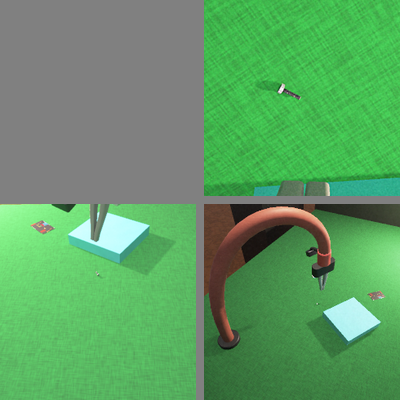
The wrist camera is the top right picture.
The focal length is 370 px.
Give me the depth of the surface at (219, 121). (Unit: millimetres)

Roughly 267 millimetres from the viewpoint.

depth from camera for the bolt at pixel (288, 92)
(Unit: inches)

The depth is 10.1 inches.

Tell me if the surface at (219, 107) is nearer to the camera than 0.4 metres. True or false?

true

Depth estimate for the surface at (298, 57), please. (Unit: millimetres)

It's about 252 millimetres away.

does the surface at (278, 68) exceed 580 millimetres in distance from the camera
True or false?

false

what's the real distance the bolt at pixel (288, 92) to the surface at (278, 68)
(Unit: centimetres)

I'd say 1.8 centimetres.

